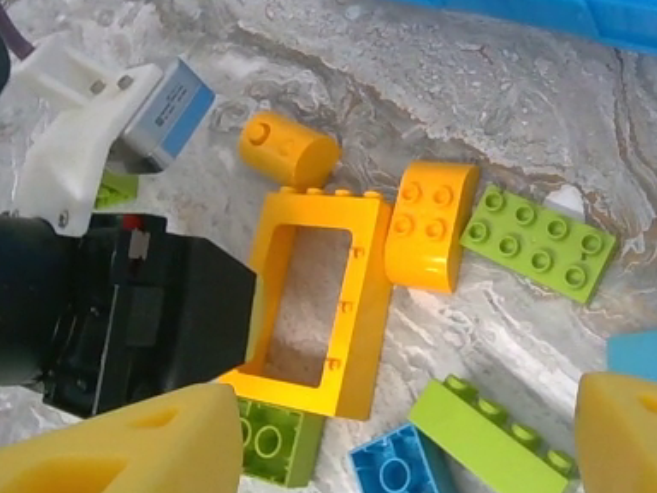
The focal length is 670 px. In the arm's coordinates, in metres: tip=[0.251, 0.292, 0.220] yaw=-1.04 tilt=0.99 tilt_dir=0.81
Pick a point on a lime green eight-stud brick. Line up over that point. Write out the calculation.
Lime green eight-stud brick: pixel (541, 242)
Where the gripper would land: (611, 471)
Gap right in the image: about -0.014 m
Gap up in the image: about 0.093 m
Image right, in the arm's axes = (cos(yaw), sin(yaw)) = (cos(-1.04), sin(-1.04)) = (0.506, -0.862)
Image up, in the arm's axes = (-sin(yaw), cos(yaw)) = (0.862, 0.506)
Move = gap right * image right + gap up * image up = -0.014 * (0.506, -0.862) + 0.093 * (0.862, 0.506) = (0.073, 0.059) m
Target = tip + move = (0.251, 0.292) + (0.073, 0.059) = (0.324, 0.351) m
Length of the move = sqrt(0.073^2 + 0.059^2) = 0.094 m
Lined up before moving (within 0.02 m)? 0.094 >= 0.02, so no
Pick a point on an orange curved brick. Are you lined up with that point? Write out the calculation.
Orange curved brick: pixel (432, 225)
Where the gripper would land: (611, 471)
Gap right in the image: about -0.060 m
Gap up in the image: about 0.104 m
Image right, in the arm's axes = (cos(yaw), sin(yaw)) = (cos(-1.04), sin(-1.04)) = (0.506, -0.862)
Image up, in the arm's axes = (-sin(yaw), cos(yaw)) = (0.862, 0.506)
Move = gap right * image right + gap up * image up = -0.060 * (0.506, -0.862) + 0.104 * (0.862, 0.506) = (0.059, 0.104) m
Target = tip + move = (0.251, 0.292) + (0.059, 0.104) = (0.310, 0.396) m
Length of the move = sqrt(0.059^2 + 0.104^2) = 0.120 m
Lined up (within 0.02 m)? 0.120 >= 0.02, so no
